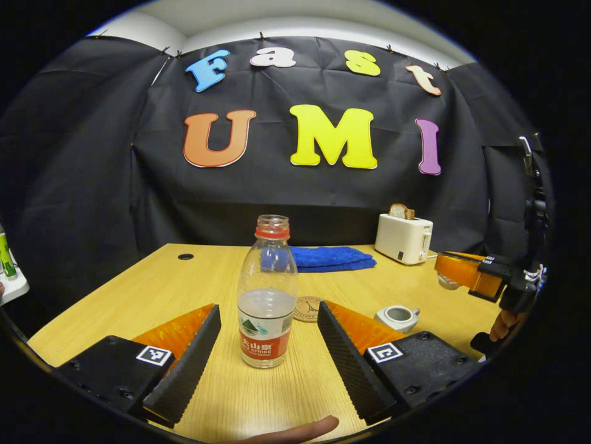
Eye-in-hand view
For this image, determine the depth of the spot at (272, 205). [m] 0.662
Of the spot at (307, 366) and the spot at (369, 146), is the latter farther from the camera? Yes
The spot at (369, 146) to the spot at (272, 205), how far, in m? 0.452
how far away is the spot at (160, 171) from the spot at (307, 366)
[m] 0.792
